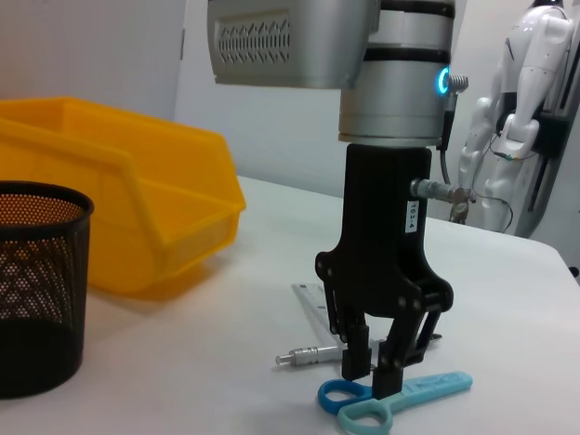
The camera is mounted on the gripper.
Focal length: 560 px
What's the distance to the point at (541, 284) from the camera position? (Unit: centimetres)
Depth: 63.4 cm.
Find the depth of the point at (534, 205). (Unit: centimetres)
Around 193.1 cm.
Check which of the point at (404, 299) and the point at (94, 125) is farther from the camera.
The point at (94, 125).
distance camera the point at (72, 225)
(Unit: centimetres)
About 30.9 cm.
